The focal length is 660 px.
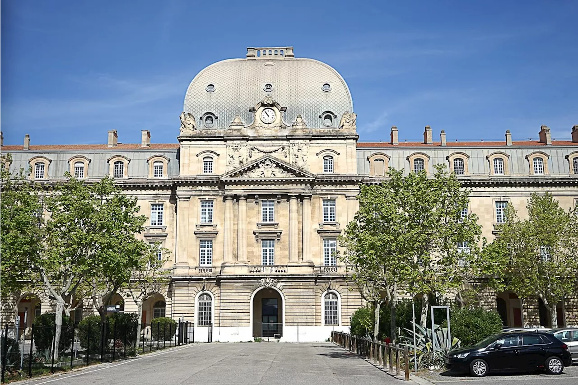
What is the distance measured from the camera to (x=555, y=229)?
56.5 meters

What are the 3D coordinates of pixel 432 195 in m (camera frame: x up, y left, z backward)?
(-0.15, -7.94, -36.28)

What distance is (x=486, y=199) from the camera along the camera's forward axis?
65750 millimetres

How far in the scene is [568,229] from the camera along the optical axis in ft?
189

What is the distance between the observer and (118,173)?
67.3 metres

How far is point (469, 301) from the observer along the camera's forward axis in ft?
188

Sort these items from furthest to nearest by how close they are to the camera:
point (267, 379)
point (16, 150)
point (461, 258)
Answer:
1. point (16, 150)
2. point (461, 258)
3. point (267, 379)

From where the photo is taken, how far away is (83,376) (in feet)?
88.0

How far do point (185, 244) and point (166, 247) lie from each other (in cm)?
304

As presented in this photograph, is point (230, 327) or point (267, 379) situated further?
point (230, 327)

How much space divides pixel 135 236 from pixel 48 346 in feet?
104

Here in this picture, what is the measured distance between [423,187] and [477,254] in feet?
15.5

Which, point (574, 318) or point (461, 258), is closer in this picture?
point (461, 258)

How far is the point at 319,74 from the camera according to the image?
68.8m

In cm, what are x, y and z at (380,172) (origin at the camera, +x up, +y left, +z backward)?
(202, -932, -6675)

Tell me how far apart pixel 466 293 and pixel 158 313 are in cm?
3321

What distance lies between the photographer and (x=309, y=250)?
6256cm

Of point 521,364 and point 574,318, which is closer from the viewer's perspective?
point 521,364

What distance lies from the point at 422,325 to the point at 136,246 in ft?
55.0

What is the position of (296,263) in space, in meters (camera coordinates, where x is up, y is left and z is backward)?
(-6.72, -0.74, -61.69)

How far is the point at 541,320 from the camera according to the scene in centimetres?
6400

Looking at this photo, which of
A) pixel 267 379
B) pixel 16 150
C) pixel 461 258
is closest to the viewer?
pixel 267 379

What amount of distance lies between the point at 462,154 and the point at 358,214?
29.1 m
